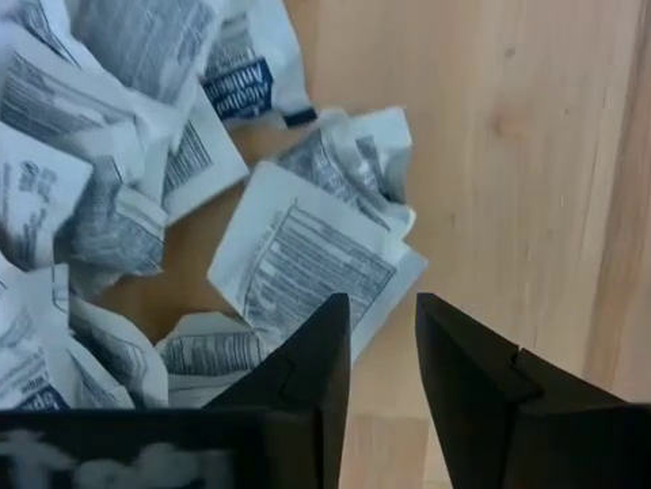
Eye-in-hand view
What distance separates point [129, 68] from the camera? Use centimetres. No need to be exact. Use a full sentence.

From the lens, point [129, 68] is about 11 centimetres away.

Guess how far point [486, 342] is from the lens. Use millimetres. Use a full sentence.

Relative to the camera, point [486, 342] sits at a depth of 78 millimetres.

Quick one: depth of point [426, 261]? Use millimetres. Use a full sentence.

The distance between the lens and point [426, 261] is 123 millimetres.

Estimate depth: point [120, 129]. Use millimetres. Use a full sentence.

Relative to the camera, point [120, 129] sits at a depth of 103 millimetres.

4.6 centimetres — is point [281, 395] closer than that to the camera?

No.

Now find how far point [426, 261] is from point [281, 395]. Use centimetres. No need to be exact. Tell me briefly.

Straight-line distance, point [281, 395] to point [426, 261]: 7 centimetres.

